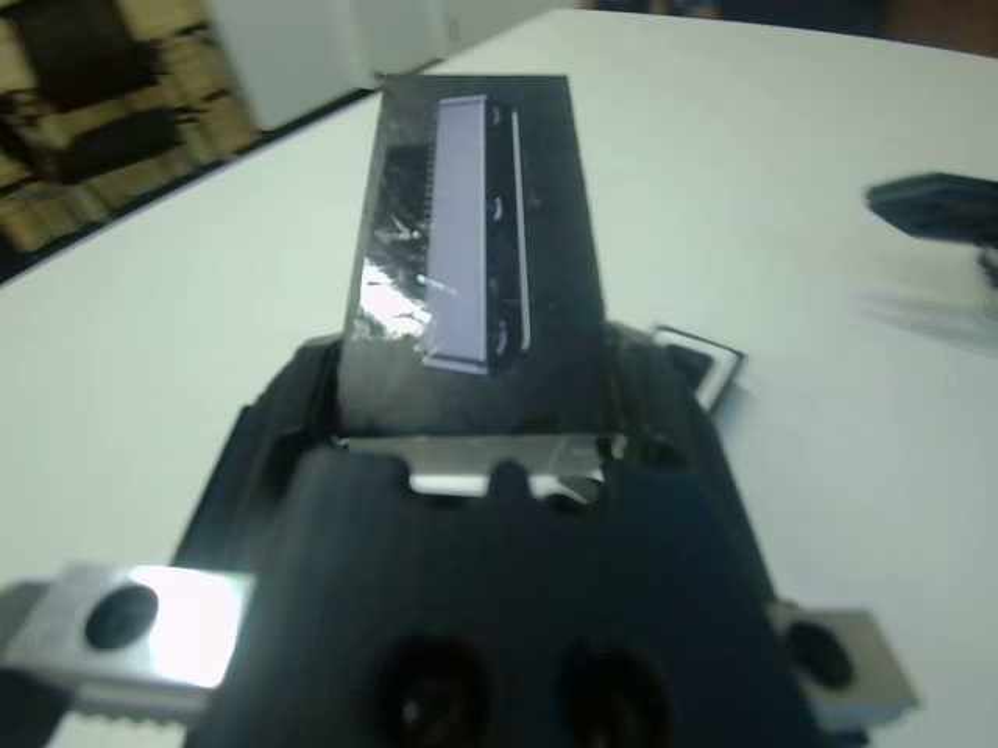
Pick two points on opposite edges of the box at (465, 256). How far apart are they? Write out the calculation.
True span ≈ 5.2 cm
Edges: (358, 260), (595, 253)
Apparent span = √((595 − 358)² + (260 − 253)²) = 237 px
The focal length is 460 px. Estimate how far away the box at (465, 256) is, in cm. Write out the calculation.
Distance = focal length × true span ÷ apparent span = 460 × 5.2 ÷ 237 = 10.1 cm
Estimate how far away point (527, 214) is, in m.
0.107
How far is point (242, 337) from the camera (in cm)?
33.1
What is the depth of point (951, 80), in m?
0.438
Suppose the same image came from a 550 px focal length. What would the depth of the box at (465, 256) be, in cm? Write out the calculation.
Distance = focal length × true span ÷ apparent span = 550 × 5.2 ÷ 237 = 12.1 cm
